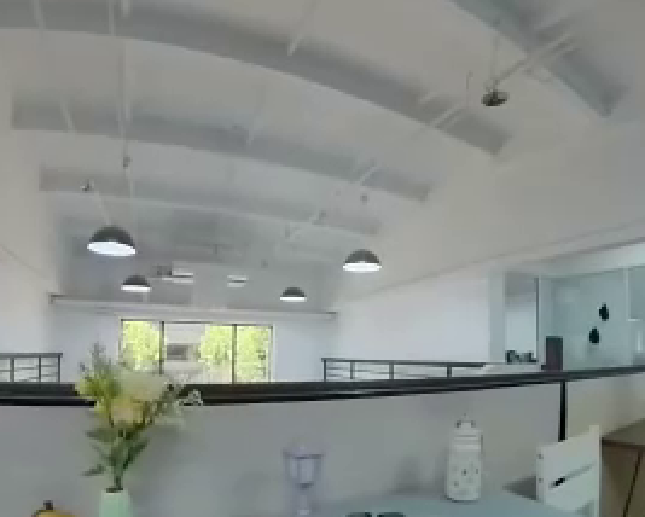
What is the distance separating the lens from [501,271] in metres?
4.443

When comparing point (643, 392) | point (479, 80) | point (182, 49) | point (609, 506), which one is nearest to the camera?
point (609, 506)

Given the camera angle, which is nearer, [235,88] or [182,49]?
[182,49]

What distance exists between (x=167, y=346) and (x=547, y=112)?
5.837 meters

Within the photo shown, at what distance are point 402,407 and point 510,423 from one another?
418 millimetres

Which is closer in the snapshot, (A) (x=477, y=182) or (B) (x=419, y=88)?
(B) (x=419, y=88)

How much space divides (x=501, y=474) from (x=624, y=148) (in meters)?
3.751

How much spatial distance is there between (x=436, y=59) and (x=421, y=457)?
3.504m

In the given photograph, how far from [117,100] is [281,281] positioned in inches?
136.46

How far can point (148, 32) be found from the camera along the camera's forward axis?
2.862 meters

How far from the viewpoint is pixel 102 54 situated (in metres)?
3.067

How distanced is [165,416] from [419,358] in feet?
16.092

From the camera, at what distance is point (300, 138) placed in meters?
4.597

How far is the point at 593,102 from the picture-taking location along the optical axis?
2.944m

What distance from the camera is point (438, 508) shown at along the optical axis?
0.621 meters

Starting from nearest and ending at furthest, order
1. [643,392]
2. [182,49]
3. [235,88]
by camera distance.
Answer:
[643,392] < [182,49] < [235,88]

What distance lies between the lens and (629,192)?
2.882 meters

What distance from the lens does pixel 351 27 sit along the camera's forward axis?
3.006m

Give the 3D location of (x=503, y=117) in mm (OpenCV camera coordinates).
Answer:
(1988, -1677, 3818)

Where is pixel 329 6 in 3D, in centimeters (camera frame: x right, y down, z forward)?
(1.7, -206.6, 279.1)

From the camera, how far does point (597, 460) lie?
83.6cm

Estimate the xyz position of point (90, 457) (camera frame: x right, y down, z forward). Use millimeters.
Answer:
(-412, 321, 518)

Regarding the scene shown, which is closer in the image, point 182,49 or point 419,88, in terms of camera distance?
point 182,49
